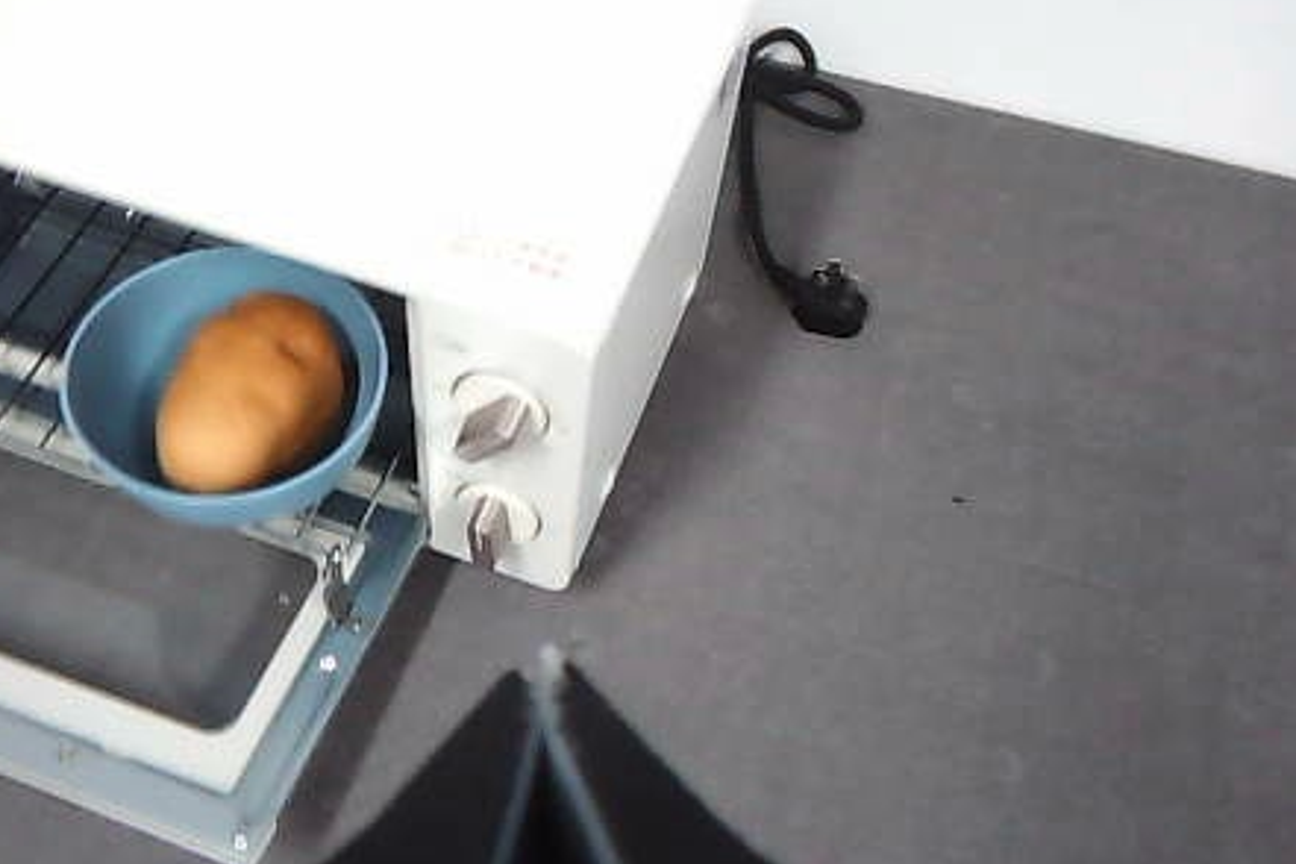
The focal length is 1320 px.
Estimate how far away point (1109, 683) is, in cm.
59.7
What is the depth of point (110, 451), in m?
0.49
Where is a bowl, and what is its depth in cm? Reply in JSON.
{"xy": [116, 374], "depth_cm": 51.2}
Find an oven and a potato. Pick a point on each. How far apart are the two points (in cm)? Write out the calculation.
Oven: pixel (263, 36), depth ~ 50.2 cm
Potato: pixel (251, 392), depth ~ 48.1 cm
Gap in the image plane ~ 13.5 cm
Depth gap = 50.2 - 48.1 = 2.1 cm
Total distance = sqrt(gap in the image plane**2 + depth gap**2) = sqrt(13.5**2 + 2.1**2) = 13.7 cm
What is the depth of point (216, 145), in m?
0.47
